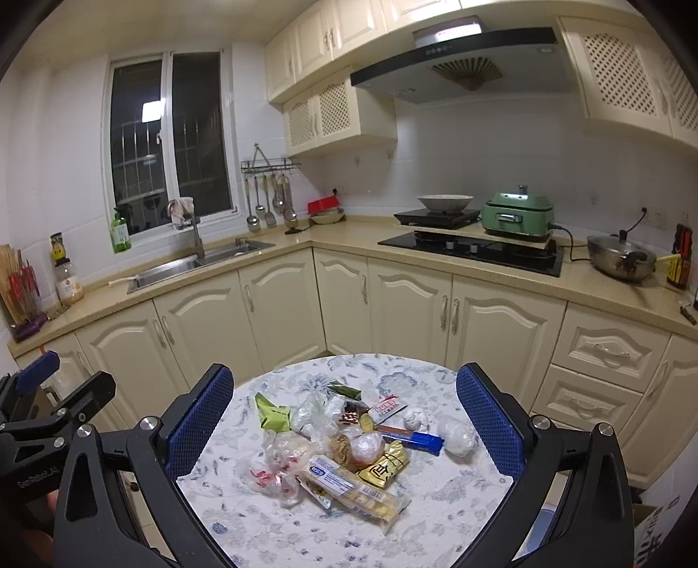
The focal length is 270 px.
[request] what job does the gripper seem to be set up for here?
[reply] picking up wrappers and bags from the table
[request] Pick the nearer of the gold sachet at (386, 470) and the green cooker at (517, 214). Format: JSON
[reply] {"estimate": "gold sachet"}
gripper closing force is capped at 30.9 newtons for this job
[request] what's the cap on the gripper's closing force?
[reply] 30.9 newtons
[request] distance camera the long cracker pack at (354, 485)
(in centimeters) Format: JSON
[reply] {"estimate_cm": 26.6}
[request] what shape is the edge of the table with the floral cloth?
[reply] it has a rounded, curved edge.
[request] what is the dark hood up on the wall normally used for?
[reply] clearing away cooking smoke and steam
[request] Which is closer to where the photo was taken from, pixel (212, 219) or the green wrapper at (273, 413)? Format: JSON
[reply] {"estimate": "green wrapper at (273, 413)"}
